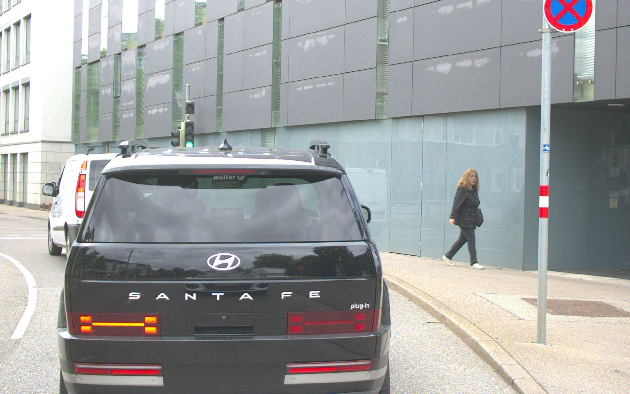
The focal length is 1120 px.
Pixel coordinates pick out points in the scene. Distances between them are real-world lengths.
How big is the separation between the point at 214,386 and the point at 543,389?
3.12 meters

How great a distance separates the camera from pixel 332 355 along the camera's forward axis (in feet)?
18.6

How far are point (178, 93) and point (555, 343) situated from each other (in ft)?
90.2

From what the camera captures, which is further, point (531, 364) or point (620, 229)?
point (620, 229)

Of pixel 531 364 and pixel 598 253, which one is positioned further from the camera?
pixel 598 253

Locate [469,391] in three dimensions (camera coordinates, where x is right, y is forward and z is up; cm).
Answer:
(112, 810, -142)

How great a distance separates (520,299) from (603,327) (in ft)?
8.32

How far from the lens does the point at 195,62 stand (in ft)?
114

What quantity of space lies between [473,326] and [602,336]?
3.94ft

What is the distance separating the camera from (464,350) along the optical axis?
9.96 meters

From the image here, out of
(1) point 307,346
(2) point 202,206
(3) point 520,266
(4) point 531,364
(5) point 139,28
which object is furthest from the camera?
(5) point 139,28

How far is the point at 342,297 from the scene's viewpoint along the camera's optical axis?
5666 millimetres

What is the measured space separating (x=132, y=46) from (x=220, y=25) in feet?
30.4

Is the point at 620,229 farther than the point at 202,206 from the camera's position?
Yes

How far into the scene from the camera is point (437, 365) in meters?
9.18

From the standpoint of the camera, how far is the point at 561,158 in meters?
19.3

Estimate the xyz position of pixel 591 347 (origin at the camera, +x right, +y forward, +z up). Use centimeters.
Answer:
(240, 969, -132)

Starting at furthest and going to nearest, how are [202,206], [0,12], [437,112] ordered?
[0,12] > [437,112] > [202,206]

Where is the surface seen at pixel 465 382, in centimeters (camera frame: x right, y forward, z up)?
(114, 839, -140)

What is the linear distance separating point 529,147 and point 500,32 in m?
2.10

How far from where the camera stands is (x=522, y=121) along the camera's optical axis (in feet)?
63.7

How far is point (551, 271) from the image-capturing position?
19168mm

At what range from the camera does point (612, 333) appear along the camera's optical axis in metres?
10.8
